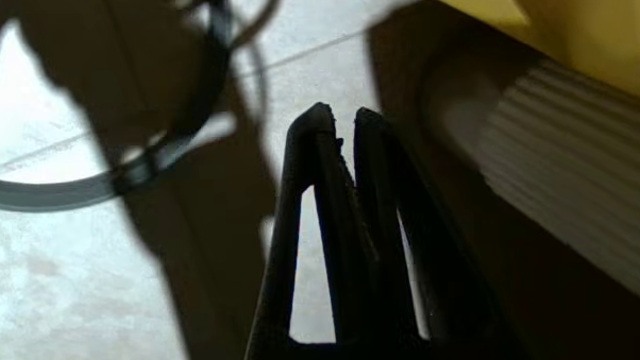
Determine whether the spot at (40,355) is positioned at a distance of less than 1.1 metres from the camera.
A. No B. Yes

B.

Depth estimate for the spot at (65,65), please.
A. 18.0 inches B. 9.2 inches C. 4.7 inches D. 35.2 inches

A.

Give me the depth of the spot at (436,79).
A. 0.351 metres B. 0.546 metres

B.

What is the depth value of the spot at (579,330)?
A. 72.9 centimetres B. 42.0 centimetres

A.

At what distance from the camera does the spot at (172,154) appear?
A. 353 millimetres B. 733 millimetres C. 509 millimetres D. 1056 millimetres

C.

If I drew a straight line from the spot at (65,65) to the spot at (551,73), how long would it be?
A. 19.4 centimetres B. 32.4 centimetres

B.

